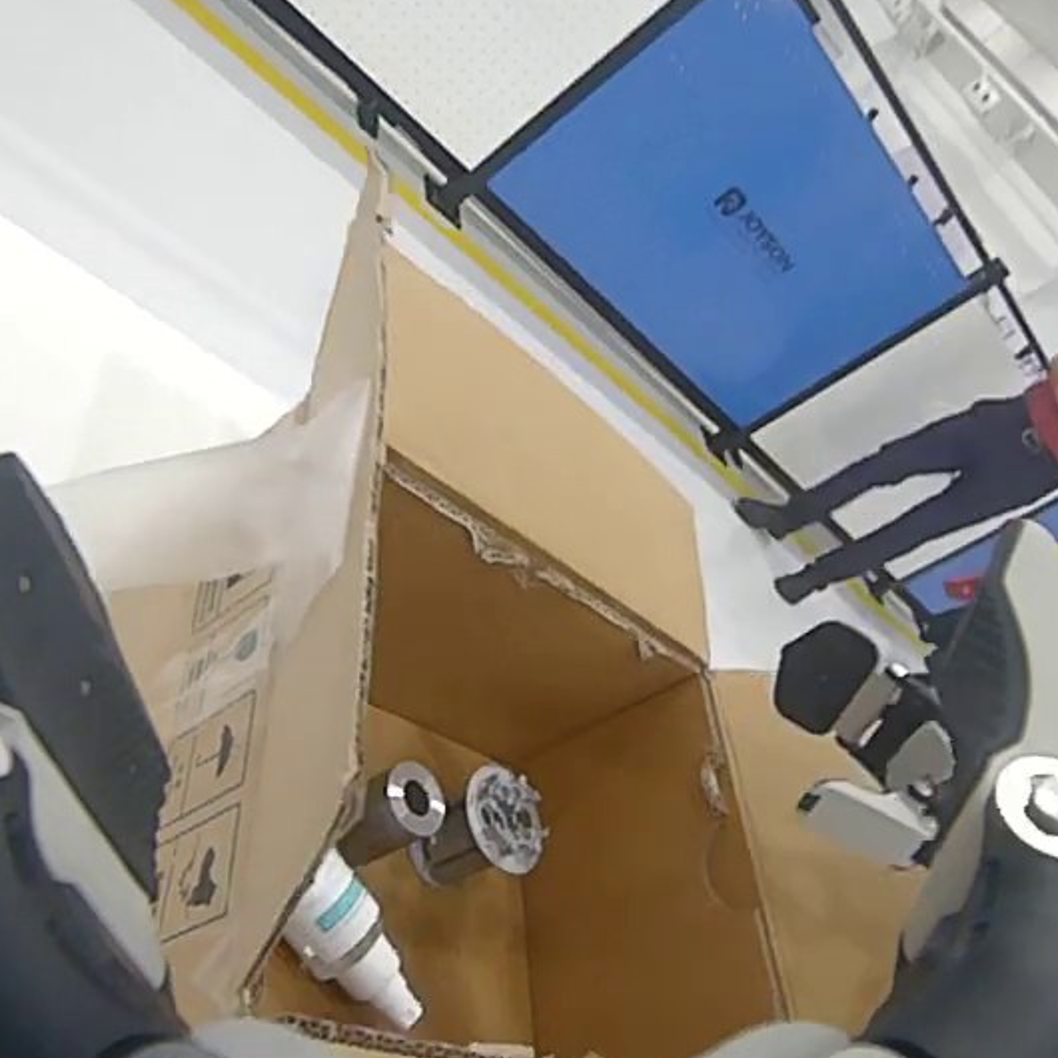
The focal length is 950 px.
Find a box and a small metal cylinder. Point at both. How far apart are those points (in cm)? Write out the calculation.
Box: at (508, 601), depth ≈ 48.8 cm
Small metal cylinder: at (500, 829), depth ≈ 49.7 cm
Gap across the image ≈ 12.1 cm
Depth gap = 49.7 − 48.8 = 0.9 cm
Distance = √(gap across the image² + depth gap²) = √(12.1² + 0.9²) = 12.1 cm
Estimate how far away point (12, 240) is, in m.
0.529
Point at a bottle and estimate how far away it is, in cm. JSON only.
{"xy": [340, 923], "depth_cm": 41.4}
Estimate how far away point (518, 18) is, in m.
2.389
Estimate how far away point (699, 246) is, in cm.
293.8
